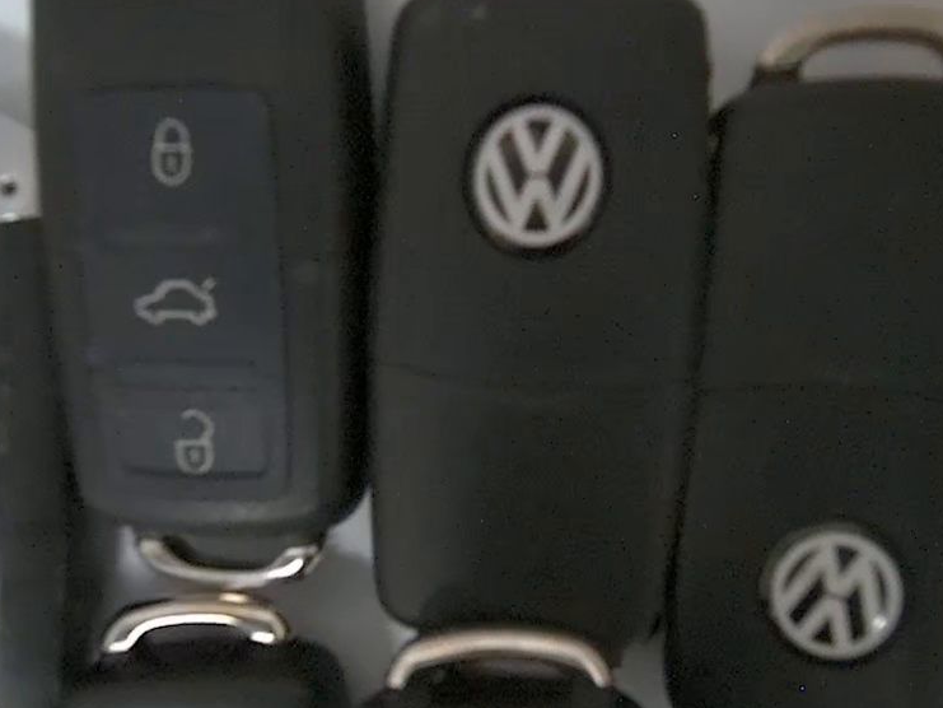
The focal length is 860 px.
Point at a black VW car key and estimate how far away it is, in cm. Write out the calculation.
Location: (201, 19)
Edge pixels: (44, 209), (371, 192)
Span in pixels = √((371 − 44)² + (209 − 192)²) = 327 px
Actual span ≈ 3.2 cm
Depth = focal length × actual span / span in pixels = 860 × 3.2 / 327 = 8.4 cm
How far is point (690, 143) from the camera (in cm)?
7.5
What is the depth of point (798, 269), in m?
0.077
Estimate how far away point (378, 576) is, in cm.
8.7
